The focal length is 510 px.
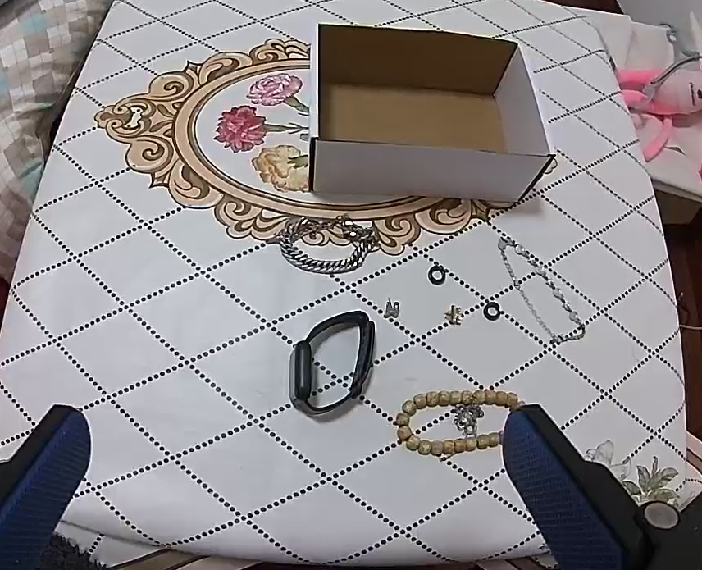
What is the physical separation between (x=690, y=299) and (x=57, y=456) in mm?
1094

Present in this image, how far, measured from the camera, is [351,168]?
351 mm

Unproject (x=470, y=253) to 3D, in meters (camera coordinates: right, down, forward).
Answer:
(0.091, -0.023, 0.377)

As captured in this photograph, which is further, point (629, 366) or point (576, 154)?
point (576, 154)

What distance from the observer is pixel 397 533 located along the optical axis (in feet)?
1.001

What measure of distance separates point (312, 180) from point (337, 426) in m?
0.177

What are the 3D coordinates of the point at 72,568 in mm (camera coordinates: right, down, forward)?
(-181, 196, 262)

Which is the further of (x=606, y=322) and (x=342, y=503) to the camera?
(x=606, y=322)

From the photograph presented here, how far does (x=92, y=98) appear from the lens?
391 mm

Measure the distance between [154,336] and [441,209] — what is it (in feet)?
0.770

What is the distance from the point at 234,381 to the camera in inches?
12.88

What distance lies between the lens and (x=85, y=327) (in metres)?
0.325

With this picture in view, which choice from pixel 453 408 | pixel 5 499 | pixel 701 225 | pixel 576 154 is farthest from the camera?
pixel 701 225

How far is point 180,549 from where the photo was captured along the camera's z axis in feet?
0.951

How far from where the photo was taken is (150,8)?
0.436m

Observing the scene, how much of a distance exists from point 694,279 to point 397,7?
2.743 ft

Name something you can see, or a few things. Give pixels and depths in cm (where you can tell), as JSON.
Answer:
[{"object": "table", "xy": [166, 361], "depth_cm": 32.6}, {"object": "black wristband", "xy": [332, 371], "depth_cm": 33.6}, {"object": "silver chain bracelet", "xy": [328, 242]}, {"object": "wooden bead bracelet", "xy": [453, 424]}, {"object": "thin silver chain", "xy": [540, 291]}]

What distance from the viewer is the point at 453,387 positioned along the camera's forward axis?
0.342m
